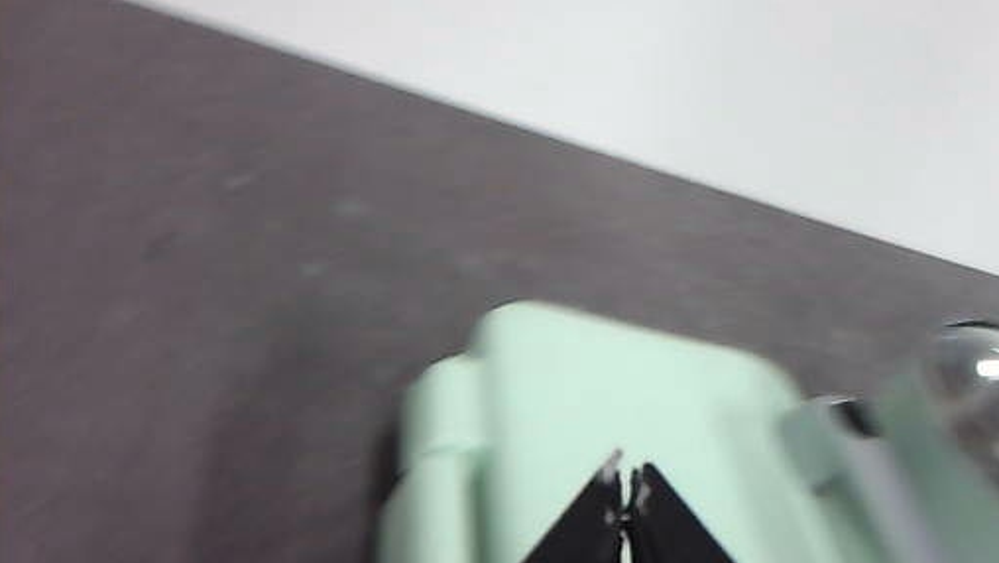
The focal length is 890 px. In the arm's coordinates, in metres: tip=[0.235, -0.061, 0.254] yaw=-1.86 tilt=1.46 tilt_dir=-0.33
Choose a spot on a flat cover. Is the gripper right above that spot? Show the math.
Flat cover: pixel (612, 420)
Going straight down, the gripper lands: below the picture
Error right in the picture: about 0.045 m
Error up in the picture: about 0.198 m
Picture right, in the arm's axes = (cos(yaw), sin(yaw)) = (cos(-1.86), sin(-1.86)) = (-0.285, -0.958)
Picture up, in the arm's axes = (-sin(yaw), cos(yaw)) = (0.958, -0.285)
Move = error right * picture right + error up * picture up = 0.045 * (-0.285, -0.958) + 0.198 * (0.958, -0.285) = (0.177, -0.100) m
Goal = tip + move = (0.235, -0.061) + (0.177, -0.100) = (0.412, -0.161) m
Length of the move = sqrt(0.177^2 + (-0.100)^2) = 0.203 m
Lined up (within 0.02 m)? 0.203 >= 0.02, so no
